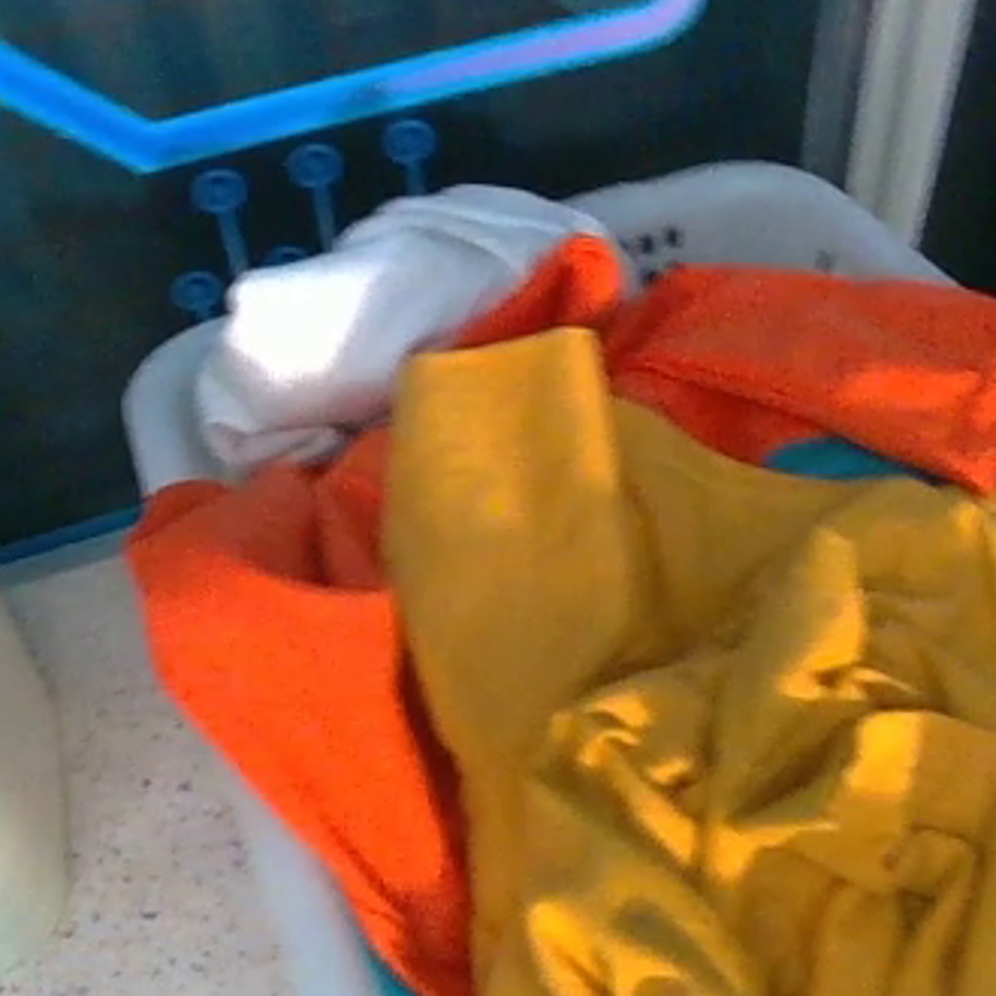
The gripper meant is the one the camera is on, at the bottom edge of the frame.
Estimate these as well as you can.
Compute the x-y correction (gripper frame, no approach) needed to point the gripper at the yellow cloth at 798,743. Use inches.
2.8 inches to the right; 3.1 inches down
